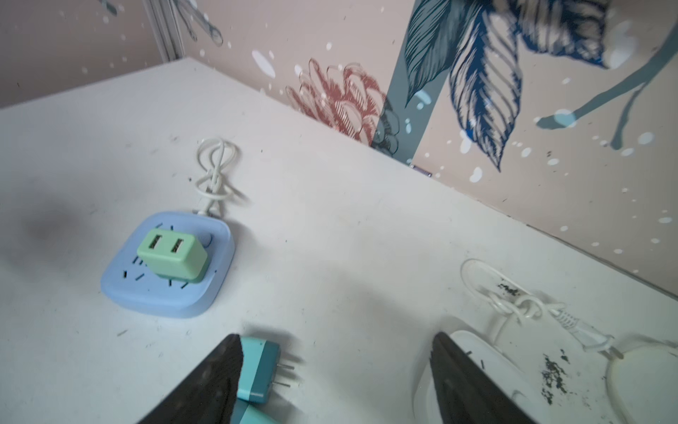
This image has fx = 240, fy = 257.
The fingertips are 16.2 cm off the table.
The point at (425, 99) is 9.9 cm above the table.
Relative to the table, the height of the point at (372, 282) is 0.0 cm.
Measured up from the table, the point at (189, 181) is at 0.0 cm.
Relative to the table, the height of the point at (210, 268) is 3.1 cm.
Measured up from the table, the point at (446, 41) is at 17.9 cm.
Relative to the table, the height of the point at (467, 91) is 13.1 cm.
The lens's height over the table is 26.5 cm.
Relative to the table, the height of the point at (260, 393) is 2.7 cm.
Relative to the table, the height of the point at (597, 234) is 1.6 cm.
